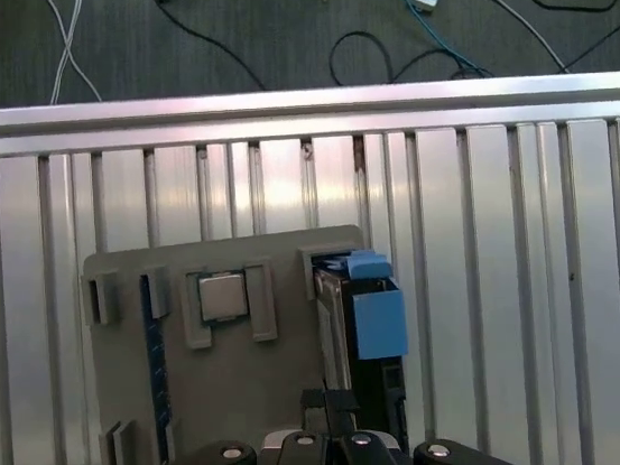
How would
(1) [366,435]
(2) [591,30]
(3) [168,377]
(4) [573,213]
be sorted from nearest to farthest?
(1) [366,435], (3) [168,377], (4) [573,213], (2) [591,30]

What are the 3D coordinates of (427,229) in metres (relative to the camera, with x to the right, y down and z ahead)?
(0.090, -0.003, 0.343)

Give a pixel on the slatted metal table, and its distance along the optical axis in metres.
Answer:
(524, 247), 0.348 metres

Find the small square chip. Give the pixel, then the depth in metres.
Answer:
[222, 295], 0.314 metres

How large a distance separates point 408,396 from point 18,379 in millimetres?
293

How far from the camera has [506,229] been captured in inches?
13.61

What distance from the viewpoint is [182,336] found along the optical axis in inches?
12.61

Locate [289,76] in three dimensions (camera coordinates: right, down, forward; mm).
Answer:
(-54, -416, 1192)

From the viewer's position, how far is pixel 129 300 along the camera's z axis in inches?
12.53

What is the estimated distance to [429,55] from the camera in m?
1.212

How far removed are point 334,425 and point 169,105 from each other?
0.279 m

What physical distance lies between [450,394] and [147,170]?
0.945 feet

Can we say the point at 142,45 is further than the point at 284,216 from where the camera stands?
Yes

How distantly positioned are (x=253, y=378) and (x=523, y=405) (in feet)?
0.677

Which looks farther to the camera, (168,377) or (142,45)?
(142,45)

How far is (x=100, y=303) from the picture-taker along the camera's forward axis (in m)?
0.297

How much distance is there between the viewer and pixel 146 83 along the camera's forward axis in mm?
1175

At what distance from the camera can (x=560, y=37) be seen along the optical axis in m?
1.233

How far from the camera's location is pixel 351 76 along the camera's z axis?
1200mm
